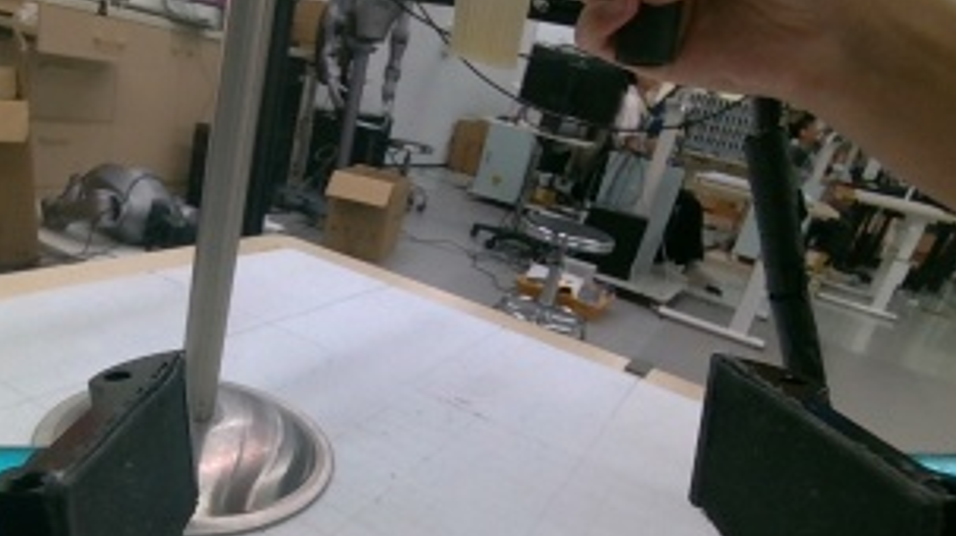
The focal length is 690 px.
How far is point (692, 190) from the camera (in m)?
3.843
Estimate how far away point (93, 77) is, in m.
2.683
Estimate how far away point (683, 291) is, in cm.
353.7
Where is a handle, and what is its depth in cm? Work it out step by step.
Location: (651, 36)
Edge pixels: (616, 34), (679, 34)
Apparent size = 679 − 616 = 63 px
True size ≈ 2.3 cm
Distance from the camera = focal length × true size / apparent size = 690 × 2.3 / 63 = 25.2 cm
